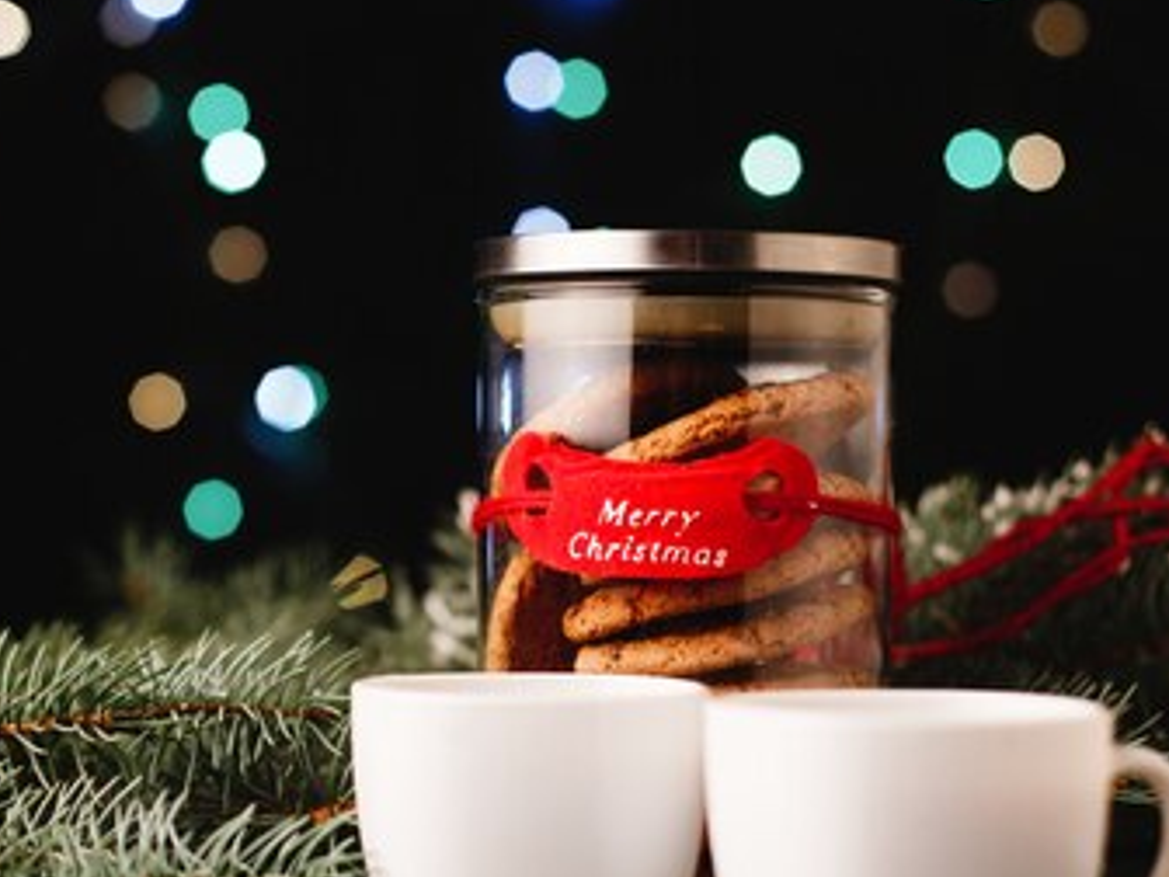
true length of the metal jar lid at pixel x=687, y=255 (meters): 0.099
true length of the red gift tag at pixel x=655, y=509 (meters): 0.084
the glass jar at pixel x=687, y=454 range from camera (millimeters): 843
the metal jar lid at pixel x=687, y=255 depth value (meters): 0.857
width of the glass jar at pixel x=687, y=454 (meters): 0.096
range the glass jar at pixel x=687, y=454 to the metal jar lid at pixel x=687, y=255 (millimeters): 49
